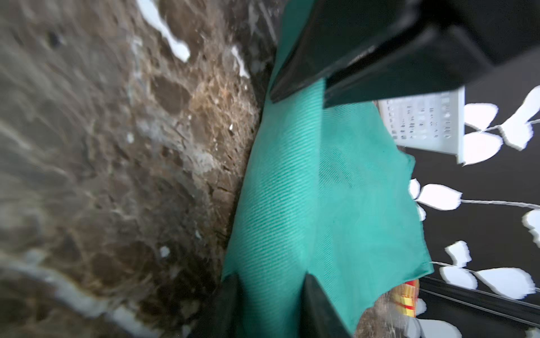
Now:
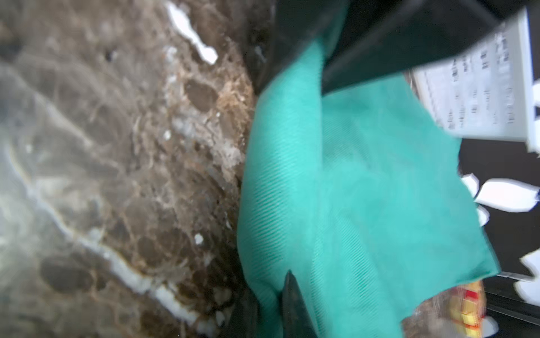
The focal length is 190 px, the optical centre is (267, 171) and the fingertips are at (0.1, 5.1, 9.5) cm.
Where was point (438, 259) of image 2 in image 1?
[391, 261]
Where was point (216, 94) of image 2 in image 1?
[188, 94]
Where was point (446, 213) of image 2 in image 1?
[399, 222]
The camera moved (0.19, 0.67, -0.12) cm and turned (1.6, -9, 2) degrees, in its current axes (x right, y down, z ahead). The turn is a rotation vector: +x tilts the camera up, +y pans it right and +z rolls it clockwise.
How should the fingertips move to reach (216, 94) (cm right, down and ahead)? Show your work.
In image 1: (188, 94)
Lens distortion: small
Corrected for the turn = (188, 94) rotated by (-1.6, 9, -2) degrees = (219, 106)
Disparity in y = 106 - 94 = 12 px
Pixels from centre = 106 - 171 = -65 px
Depth = (focal length · move down - pixels from centre · move ahead) / disparity = (190 · 0.67 - (-65) · (-0.12)) / 12 = (127.3 - 7.8) / 12 = 119.5 / 12 = 10.0 cm
Right of the camera ≈ -2.7 cm
Down from the camera ≈ -3.8 cm
From the fingertips = (right, down, depth) - fingertips = (-2.7, -3.8, 10.0) - (0.1, 5.1, 9.5) = (-2.8, -8.9, 0.5) cm
Is that point where the fingertips would close? no
